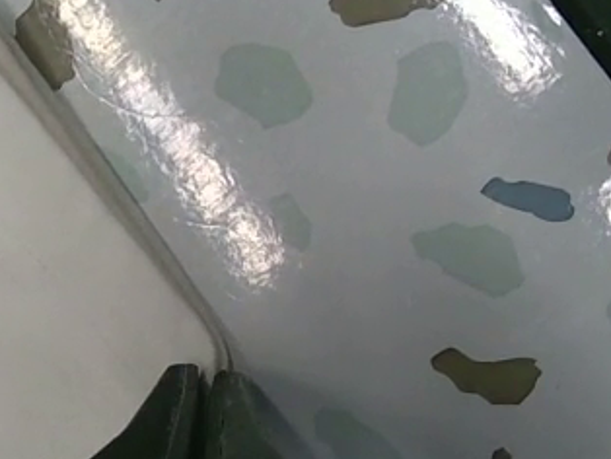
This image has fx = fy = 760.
[request] the depth at the spot at pixel (80, 65)?
[reply] Maybe 15.2 centimetres.
[request] Give me the direct distance from the spot at pixel (80, 65) to the spot at pixel (115, 212).
[reply] 3.1 centimetres or so.
[request] In this photo, does the spot at pixel (520, 304) lie less than 30 centimetres from the point the shot was taken from?
[reply] Yes
[request] If you stretched a string from the spot at pixel (197, 370) straight to the spot at pixel (133, 259), how long would it be?
[reply] Around 2.7 centimetres.
[request] Tell me the distance from the viewpoint to the spot at pixel (423, 308).
[reply] The depth is 14.6 centimetres.
[request] How far from the camera would you say the spot at pixel (115, 212) is?
[reply] It's roughly 15.1 centimetres from the lens.
[request] How far away does the spot at pixel (133, 259) sit from the point where this was shot?
[reply] About 15.1 centimetres from the camera.
[request] what depth is the spot at pixel (197, 370) at
[reply] Around 14.2 centimetres.
